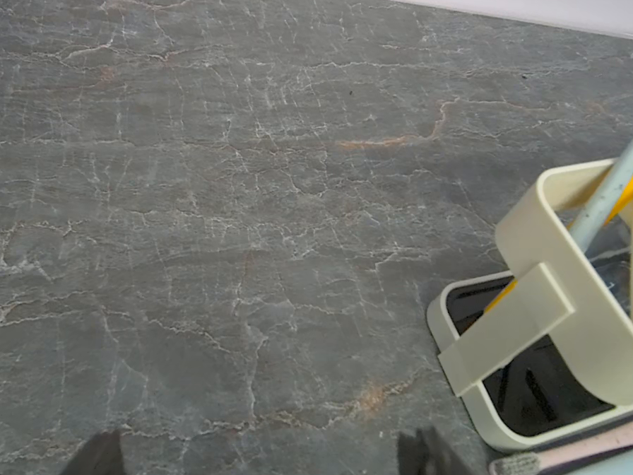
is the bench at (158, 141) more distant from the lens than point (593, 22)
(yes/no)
No
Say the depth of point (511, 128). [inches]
Estimated at 15.6 in.
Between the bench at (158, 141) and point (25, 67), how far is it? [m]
0.123 m or so.
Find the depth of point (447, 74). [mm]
Its depth is about 417 mm.
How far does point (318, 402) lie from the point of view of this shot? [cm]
It's roughly 25.4 cm from the lens.
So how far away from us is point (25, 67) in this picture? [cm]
The depth is 32.4 cm.
